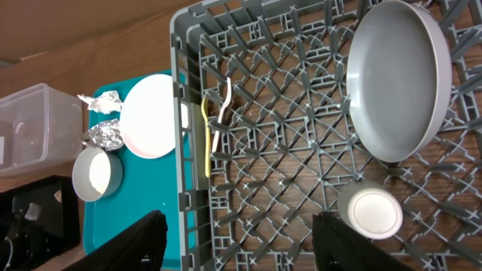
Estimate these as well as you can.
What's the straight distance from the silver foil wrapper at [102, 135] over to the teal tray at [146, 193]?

Around 0.172m, point to point.

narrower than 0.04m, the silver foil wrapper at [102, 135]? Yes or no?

No

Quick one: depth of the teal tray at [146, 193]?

0.530m or so.

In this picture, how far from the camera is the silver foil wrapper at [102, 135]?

About 0.561m from the camera.

